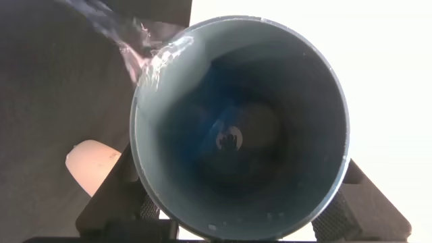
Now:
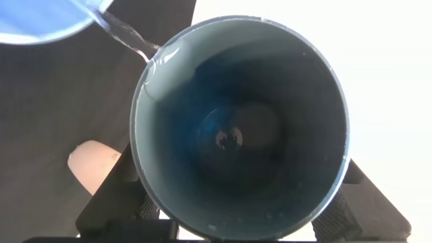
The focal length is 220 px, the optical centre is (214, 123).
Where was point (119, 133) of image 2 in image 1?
[120, 132]
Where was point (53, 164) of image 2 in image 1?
[49, 165]
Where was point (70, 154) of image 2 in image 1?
[67, 155]
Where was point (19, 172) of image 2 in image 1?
[12, 174]
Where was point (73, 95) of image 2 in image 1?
[63, 92]
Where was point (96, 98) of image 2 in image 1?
[90, 95]
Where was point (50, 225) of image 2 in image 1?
[54, 226]
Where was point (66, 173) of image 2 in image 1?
[64, 174]
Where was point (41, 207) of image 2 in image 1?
[41, 209]
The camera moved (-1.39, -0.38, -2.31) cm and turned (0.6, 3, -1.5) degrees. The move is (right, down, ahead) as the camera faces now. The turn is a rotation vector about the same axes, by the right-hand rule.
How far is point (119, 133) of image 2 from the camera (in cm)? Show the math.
Same point in image 1: (120, 132)
Lens distortion: small
Without the rotation = (120, 132) rotated by (-0.6, -3, 1.5) degrees = (106, 132)
Disparity in x = 106 - 119 = -13 px
Pixels from centre = 106 - 214 = -108 px
Depth = (focal length · move right - pixels from centre · move ahead) / disparity = (220 · (-1.39) - (-108) · (-2.31)) / (-13) = (-305.8 - 249.48) / (-13) = -555.28 / (-13) = 42.7 cm
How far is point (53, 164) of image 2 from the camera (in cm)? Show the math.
Same point in image 1: (49, 165)
Lens distortion: small
Without the rotation = (49, 165) rotated by (-0.6, -3, 1.5) degrees = (29, 165)
Disparity in x = 29 - 53 = -24 px
Pixels from centre = 29 - 214 = -185 px
Depth = (focal length · move right - pixels from centre · move ahead) / disparity = (220 · (-1.39) - (-185) · (-2.31)) / (-24) = (-305.8 - 427.35) / (-24) = -733.15 / (-24) = 30.5 cm
